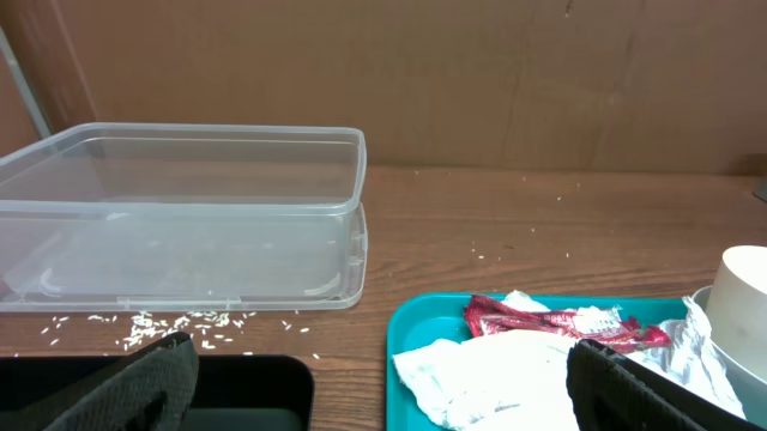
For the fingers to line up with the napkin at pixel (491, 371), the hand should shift 7.1 cm to the right.
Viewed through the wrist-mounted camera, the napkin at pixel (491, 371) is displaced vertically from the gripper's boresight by 13.3 cm down.
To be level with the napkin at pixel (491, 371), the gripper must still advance 11.5 cm.
